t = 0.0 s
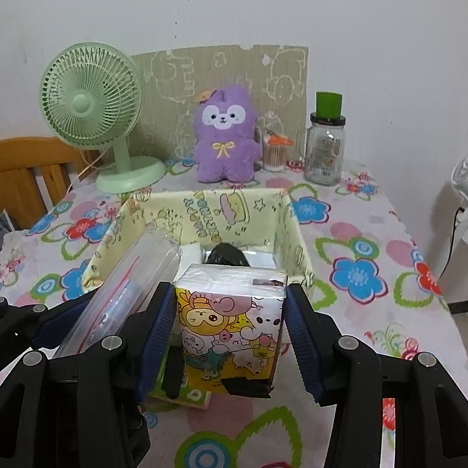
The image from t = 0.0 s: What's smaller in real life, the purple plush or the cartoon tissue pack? cartoon tissue pack
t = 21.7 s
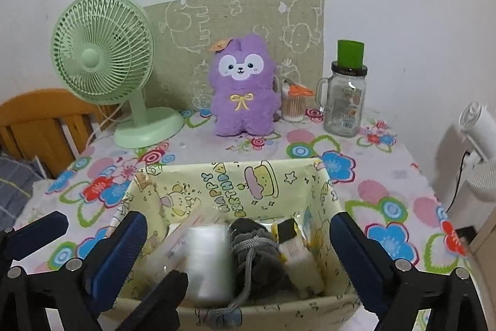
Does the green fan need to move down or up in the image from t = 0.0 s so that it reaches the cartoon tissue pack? down
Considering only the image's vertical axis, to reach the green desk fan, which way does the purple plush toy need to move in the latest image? up
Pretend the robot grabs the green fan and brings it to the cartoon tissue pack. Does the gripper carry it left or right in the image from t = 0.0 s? right
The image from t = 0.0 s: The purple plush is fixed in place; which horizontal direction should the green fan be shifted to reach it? right
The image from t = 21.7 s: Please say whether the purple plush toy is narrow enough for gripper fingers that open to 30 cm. yes
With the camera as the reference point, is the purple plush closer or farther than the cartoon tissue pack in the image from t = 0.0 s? farther
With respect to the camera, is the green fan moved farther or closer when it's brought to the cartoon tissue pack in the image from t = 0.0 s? closer
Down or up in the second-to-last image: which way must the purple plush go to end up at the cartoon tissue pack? down
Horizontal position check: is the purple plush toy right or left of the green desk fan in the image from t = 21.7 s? right
